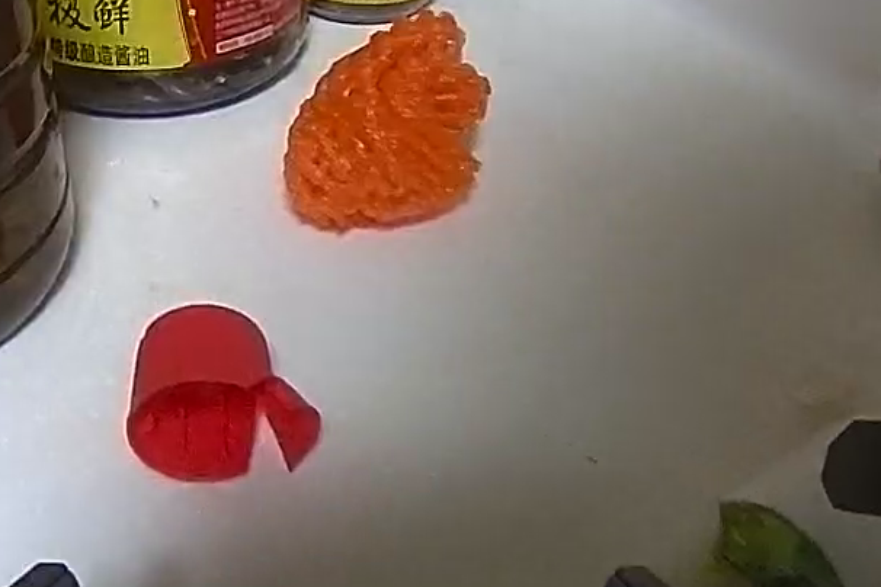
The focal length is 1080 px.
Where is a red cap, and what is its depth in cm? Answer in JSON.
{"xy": [212, 411], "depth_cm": 25.0}
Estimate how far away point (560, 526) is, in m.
0.25
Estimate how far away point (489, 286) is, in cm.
31.0
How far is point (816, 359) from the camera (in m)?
0.29
